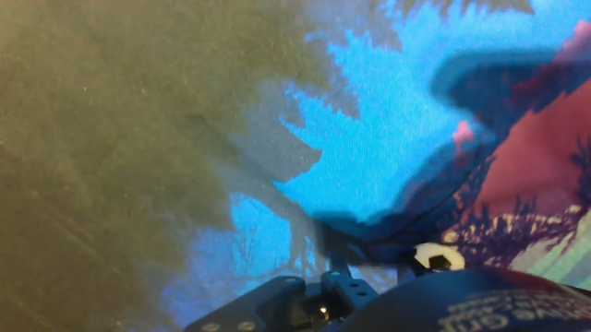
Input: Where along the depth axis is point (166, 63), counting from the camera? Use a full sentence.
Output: Point (166, 63) appears at a camera distance of 23.4 centimetres.
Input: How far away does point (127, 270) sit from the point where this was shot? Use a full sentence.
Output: Relative to the camera, point (127, 270) sits at a depth of 29.1 centimetres.
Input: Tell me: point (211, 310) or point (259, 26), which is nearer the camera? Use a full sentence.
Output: Between point (211, 310) and point (259, 26), the lens is nearest to point (259, 26).
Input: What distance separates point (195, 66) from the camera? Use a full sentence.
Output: The range from the camera to point (195, 66) is 23.1 centimetres.
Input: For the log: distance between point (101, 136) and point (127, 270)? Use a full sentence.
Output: The 3D distance between point (101, 136) and point (127, 270) comes to 9.6 centimetres.
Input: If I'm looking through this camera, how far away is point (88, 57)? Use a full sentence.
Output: The depth at point (88, 57) is 24.4 centimetres.
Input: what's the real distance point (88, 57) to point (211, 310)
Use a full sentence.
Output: A string stretched from point (88, 57) to point (211, 310) would measure 17.8 centimetres.
